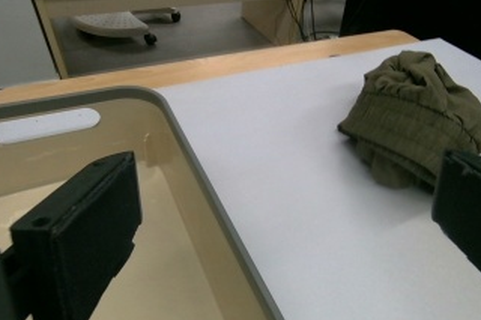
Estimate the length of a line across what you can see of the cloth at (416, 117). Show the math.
Physical span ≈ 13.2 cm
Edge pixels: (361, 160), (460, 85)
Span in the image = √((460 − 361)² + (160 − 85)²) = 124 px
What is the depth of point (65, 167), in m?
0.31
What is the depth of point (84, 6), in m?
1.29
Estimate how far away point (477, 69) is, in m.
0.60
